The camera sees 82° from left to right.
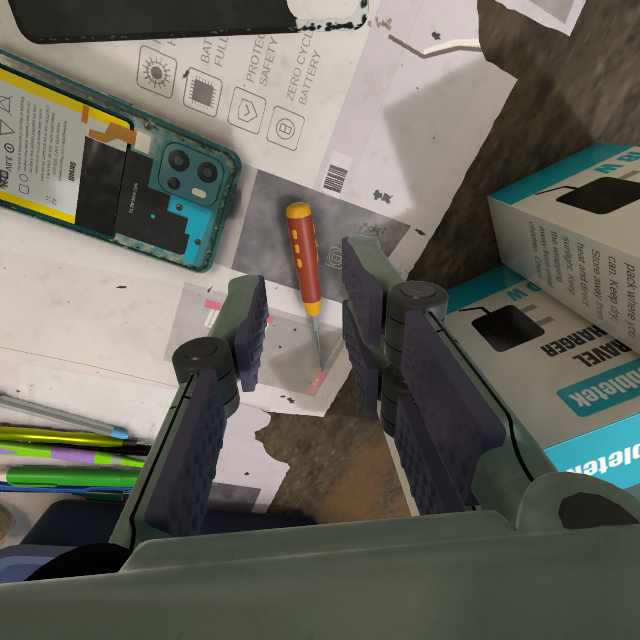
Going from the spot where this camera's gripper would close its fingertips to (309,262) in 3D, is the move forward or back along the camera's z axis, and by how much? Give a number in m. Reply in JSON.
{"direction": "forward", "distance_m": 0.093}

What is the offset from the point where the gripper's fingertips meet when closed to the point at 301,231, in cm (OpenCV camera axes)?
(-0.6, -5.0, 8.2)

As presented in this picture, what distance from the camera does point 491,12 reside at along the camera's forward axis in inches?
7.23

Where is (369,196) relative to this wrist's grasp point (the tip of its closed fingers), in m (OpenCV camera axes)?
(0.035, -0.073, 0.092)

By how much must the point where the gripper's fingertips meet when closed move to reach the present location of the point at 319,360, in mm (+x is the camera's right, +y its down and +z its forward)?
(5, 32, 142)

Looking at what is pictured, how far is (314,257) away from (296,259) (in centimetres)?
1.1

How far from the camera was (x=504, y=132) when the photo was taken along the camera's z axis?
212 millimetres

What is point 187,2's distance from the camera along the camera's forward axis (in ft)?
0.554

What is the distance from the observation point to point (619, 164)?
189 millimetres

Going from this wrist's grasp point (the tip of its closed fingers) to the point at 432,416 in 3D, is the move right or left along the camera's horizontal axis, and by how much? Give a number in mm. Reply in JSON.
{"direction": "right", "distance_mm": 27}

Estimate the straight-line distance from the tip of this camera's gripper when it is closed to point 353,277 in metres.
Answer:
0.023

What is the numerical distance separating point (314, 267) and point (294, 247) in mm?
18

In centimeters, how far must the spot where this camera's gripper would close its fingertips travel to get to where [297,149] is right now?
12.0

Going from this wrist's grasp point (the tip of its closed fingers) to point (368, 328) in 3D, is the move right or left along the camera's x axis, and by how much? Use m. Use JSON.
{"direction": "right", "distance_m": 0.018}

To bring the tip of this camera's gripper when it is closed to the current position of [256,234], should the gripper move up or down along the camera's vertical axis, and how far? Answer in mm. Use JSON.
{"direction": "up", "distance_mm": 51}

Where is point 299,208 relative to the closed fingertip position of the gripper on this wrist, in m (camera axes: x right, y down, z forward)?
(-0.007, -0.061, 0.076)

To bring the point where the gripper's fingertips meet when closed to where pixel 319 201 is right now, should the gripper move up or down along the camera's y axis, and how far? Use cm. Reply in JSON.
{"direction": "up", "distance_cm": 7.0}

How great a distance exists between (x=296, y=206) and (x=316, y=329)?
0.284 ft

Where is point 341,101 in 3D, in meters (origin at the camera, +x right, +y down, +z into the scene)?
(0.012, -0.117, 0.196)

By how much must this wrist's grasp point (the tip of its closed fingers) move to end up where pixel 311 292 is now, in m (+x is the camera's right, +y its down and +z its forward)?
(0.000, -0.016, 0.104)
